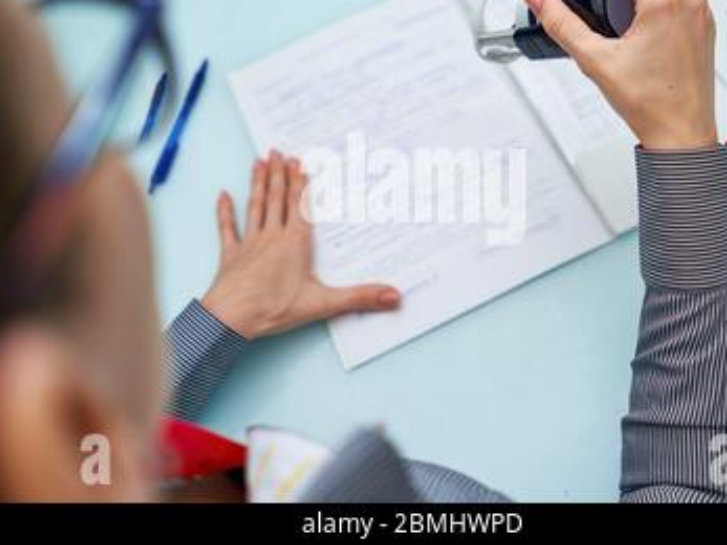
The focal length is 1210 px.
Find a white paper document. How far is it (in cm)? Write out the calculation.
Location: (415, 110)
Opposite edges: (336, 26), (495, 294)
Size in the image = sqrt((495 - 336)^2 + (294 - 26)^2) = 312 px
Physical size: about 22.9 cm
Distance = focal length * physical size / size in the image = 1210 * 22.9 / 312 = 88.8 cm
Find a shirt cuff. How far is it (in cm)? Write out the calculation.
Location: (688, 216)
Opposite edges: (688, 288), (690, 151)
Size in the image = sqrt((690 - 688)^2 + (288 - 151)^2) = 137 px
Physical size: about 7.9 cm
Distance = focal length * physical size / size in the image = 1210 * 7.9 / 137 = 69.8 cm
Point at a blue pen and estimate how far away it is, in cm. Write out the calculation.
Location: (179, 128)
Opposite edges: (151, 193), (208, 59)
Size in the image = sqrt((208 - 151)^2 + (193 - 59)^2) = 146 px
Physical size: about 10.9 cm
Distance = focal length * physical size / size in the image = 1210 * 10.9 / 146 = 90.3 cm
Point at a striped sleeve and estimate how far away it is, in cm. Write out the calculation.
Location: (692, 340)
Opposite edges: (688, 151), (692, 499)
Size in the image = sqrt((692 - 688)^2 + (499 - 151)^2) = 348 px
Physical size: about 20.2 cm
Distance = focal length * physical size / size in the image = 1210 * 20.2 / 348 = 70.2 cm
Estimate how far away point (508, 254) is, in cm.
83.8
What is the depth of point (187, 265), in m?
0.878
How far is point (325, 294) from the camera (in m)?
0.835
